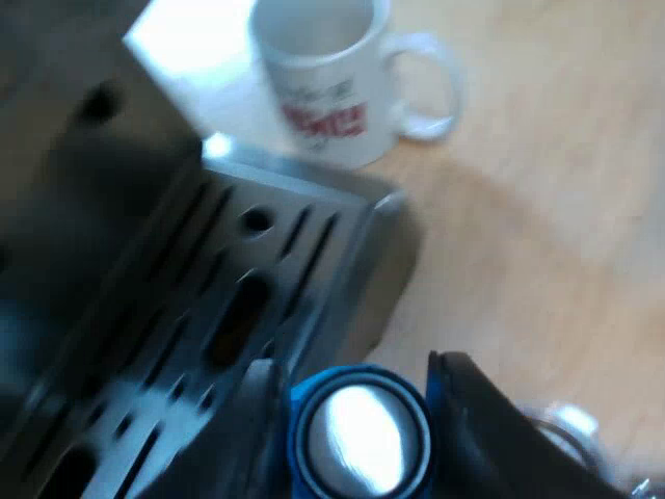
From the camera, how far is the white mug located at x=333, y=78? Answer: 14in
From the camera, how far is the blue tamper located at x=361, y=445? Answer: 4in
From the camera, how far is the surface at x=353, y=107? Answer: 14in
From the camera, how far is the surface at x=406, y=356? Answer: 13in
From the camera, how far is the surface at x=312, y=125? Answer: 15in
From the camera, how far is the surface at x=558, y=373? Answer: 13in
